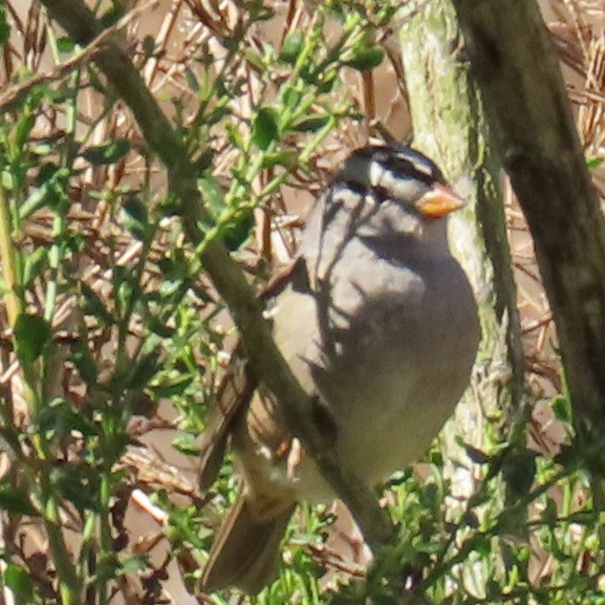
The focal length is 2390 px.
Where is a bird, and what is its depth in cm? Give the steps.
Position in the image: (347, 354)
Edges: (232, 587), (435, 166)
Size in pixels = √((435 − 232)² + (587 − 166)²) = 467 px
True size ≈ 13.7 cm
Depth = focal length × true size / size in pixels = 2390 × 13.7 / 467 = 70.1 cm
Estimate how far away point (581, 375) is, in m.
0.558
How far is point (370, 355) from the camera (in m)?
0.691
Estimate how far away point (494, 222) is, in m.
0.767
